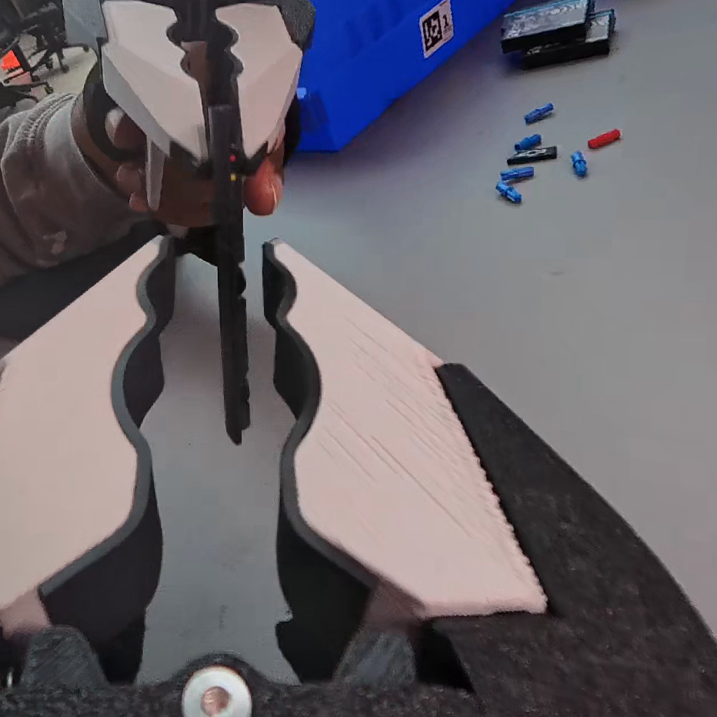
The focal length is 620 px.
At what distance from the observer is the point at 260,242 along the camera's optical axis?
373 millimetres

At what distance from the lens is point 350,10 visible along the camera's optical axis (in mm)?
384

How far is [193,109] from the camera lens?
6.13 inches

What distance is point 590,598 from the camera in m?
0.073

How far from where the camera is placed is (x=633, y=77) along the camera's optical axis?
39.1 centimetres

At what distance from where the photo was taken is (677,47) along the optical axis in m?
0.405

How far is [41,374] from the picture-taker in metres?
0.085

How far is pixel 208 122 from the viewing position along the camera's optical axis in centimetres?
15.6

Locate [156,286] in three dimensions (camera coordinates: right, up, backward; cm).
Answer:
(-4.0, 1.5, -11.2)

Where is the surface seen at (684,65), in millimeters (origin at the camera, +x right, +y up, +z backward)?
(174, 170, -386)

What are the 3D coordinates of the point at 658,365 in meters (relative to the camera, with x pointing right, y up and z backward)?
(0.095, 0.001, -0.238)

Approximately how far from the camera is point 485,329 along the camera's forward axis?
27.0cm
